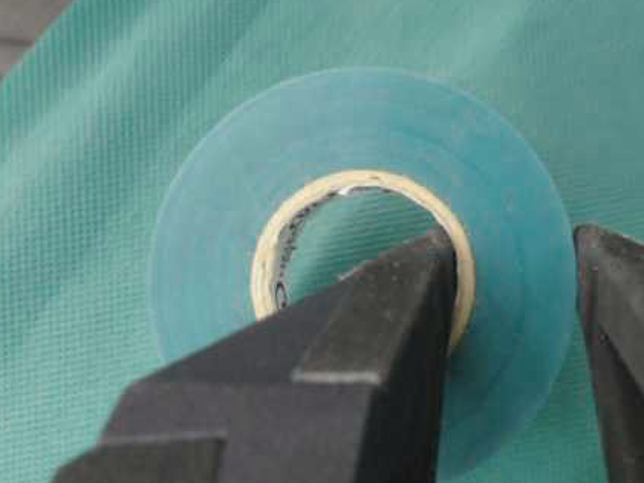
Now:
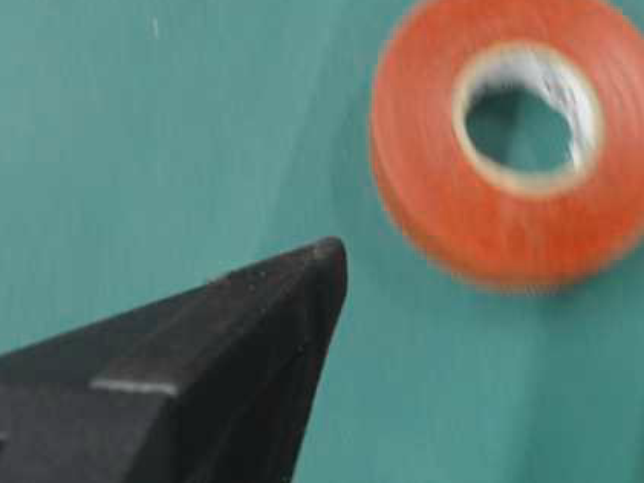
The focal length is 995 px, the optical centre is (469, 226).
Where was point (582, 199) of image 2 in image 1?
out of view
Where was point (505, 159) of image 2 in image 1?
out of view
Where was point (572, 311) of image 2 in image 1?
out of view
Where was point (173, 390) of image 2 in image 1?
on the gripper
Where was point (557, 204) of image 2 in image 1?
out of view
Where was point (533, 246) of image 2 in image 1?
out of view
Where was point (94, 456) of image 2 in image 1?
on the gripper
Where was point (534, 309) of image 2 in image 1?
out of view
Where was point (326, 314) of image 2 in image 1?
on the gripper
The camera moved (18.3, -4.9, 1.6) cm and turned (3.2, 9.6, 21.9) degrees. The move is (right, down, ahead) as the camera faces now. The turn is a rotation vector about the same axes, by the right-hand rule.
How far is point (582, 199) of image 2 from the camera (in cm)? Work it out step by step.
In image 1: out of view, so can't triangulate
Estimated depth ≈ 23.5 cm
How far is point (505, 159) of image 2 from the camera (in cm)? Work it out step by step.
In image 1: out of view, so can't triangulate
Estimated depth ≈ 25.4 cm
